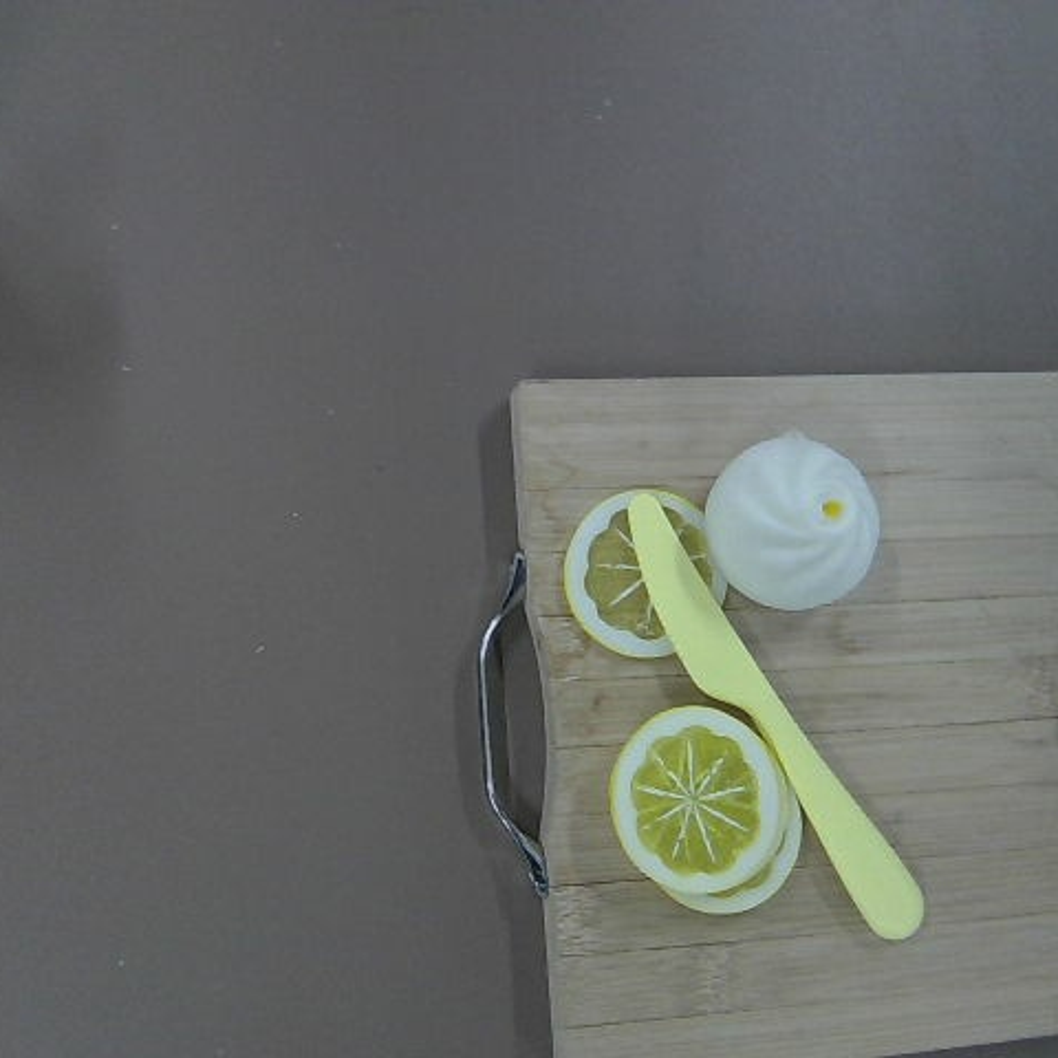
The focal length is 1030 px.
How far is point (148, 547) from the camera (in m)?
0.351
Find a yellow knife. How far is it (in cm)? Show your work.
Location: (878, 880)
Opposite edges: (631, 525), (909, 936)
Apparent size = √((909 − 631)² + (936 − 525)²) = 496 px
Actual size ≈ 16.8 cm
Depth = focal length × actual size / apparent size = 1030 × 16.8 / 496 = 34.9 cm
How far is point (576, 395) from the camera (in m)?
0.368
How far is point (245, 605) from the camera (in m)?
0.352
